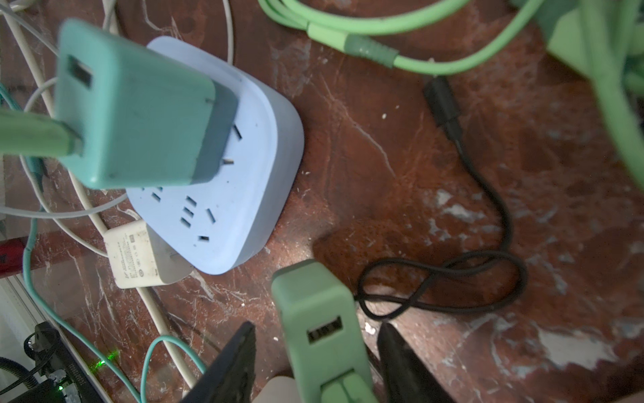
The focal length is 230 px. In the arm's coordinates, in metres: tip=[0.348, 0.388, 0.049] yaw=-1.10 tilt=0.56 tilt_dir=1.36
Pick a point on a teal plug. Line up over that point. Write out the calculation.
Teal plug: at (139, 115)
Spot straight below the gripper: (311, 332)
Gap right in the image ≈ -0.036 m
Gap up in the image ≈ 0.078 m
Image right, in the arm's axes = (cos(yaw), sin(yaw)) = (cos(-1.10), sin(-1.10)) = (0.454, -0.891)
Image up, in the arm's axes = (-sin(yaw), cos(yaw)) = (0.891, 0.454)
Move = gap right × image right + gap up × image up = -0.036 × (0.454, -0.891) + 0.078 × (0.891, 0.454) = (0.053, 0.067) m
New position = tip + move = (0.348, 0.388) + (0.053, 0.067) = (0.401, 0.455) m
Distance to move = √(0.053² + 0.067²) = 0.085 m
Lined up already (within 0.02 m)? 0.085 ≥ 0.02, so no
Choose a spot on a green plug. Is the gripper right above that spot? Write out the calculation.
Green plug: at (317, 307)
Spot straight below the gripper: (311, 332)
Gap right in the image ≈ 0.008 m
Gap up in the image ≈ 0.017 m
Image right, in the arm's axes = (cos(yaw), sin(yaw)) = (cos(-1.10), sin(-1.10)) = (0.454, -0.891)
Image up, in the arm's axes = (-sin(yaw), cos(yaw)) = (0.891, 0.454)
Move = gap right × image right + gap up × image up = 0.008 × (0.454, -0.891) + 0.017 × (0.891, 0.454) = (0.019, 0.001) m
New position = tip + move = (0.348, 0.388) + (0.019, 0.001) = (0.367, 0.389) m
Distance to move = √(0.019² + 0.001²) = 0.019 m
Lined up (within 0.02 m)? 0.019 < 0.02, so yes
